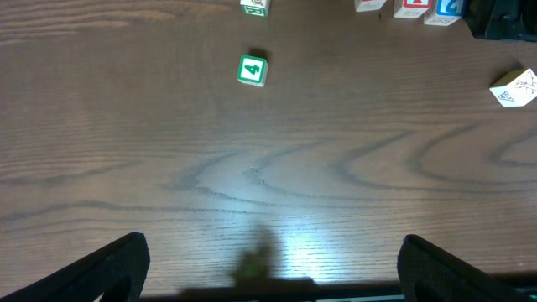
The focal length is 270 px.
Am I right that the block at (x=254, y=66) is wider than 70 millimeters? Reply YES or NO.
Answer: NO
